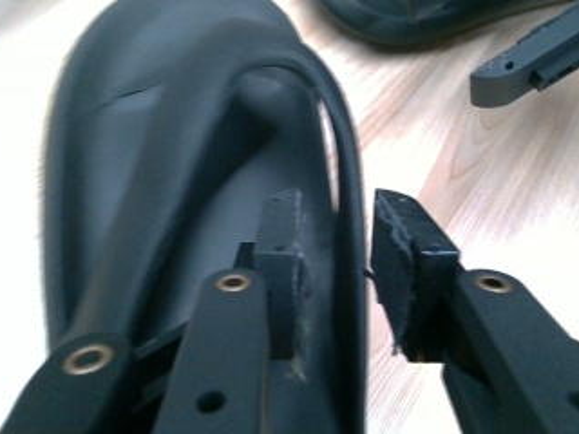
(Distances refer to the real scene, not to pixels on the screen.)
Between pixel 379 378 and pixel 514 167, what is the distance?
150 mm

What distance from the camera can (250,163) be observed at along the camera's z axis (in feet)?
0.590

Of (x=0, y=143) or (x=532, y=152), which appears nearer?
(x=0, y=143)

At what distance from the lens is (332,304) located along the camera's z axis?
0.167m

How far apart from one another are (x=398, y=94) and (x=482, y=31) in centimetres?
9.5

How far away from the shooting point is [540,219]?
0.220 m

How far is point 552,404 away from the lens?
46 mm

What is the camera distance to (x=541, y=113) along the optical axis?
25.0cm

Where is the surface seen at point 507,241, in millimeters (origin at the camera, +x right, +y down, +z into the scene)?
(118, 13, 209)

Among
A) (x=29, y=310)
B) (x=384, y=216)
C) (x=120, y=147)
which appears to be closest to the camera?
(x=384, y=216)

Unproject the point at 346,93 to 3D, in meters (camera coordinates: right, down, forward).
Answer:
(0.031, -0.068, 0.216)

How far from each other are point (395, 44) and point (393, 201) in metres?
0.165

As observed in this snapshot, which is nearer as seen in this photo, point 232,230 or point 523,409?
point 523,409

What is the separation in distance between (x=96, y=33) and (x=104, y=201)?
3.30 inches

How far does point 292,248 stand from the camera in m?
0.077

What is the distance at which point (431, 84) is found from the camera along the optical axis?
0.234 metres

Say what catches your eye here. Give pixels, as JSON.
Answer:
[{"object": "sandal strap", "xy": [348, 194]}]

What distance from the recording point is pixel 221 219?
172mm
